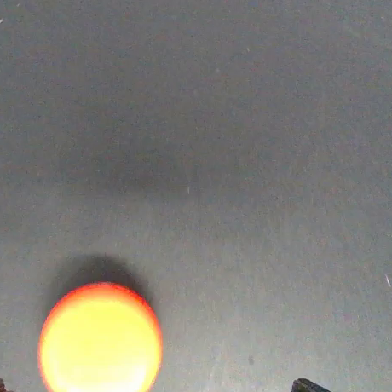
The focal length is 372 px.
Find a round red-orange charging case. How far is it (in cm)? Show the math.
Pixel: (100, 340)
Edges: (39, 338), (161, 338)
Size in the image = 161 - 39 = 122 px
Actual size ≈ 4.6 cm
Distance from the camera = focal length * actual size / size in the image = 372 * 4.6 / 122 = 14.0 cm
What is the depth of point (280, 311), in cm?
16.2
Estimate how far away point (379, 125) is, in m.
0.164
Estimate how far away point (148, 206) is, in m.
0.163
